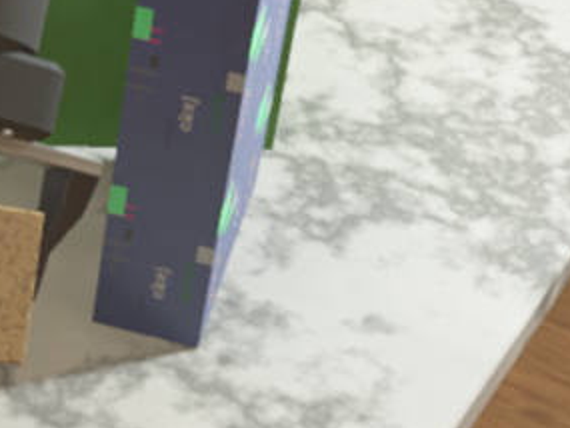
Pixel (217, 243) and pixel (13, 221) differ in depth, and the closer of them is pixel (13, 221).
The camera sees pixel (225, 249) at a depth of 113.5 cm.
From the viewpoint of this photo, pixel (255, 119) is 113.0 cm away.
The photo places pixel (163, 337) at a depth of 111.2 cm.
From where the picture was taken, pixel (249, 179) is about 118.8 cm away.
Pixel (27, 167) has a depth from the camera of 122.6 cm.
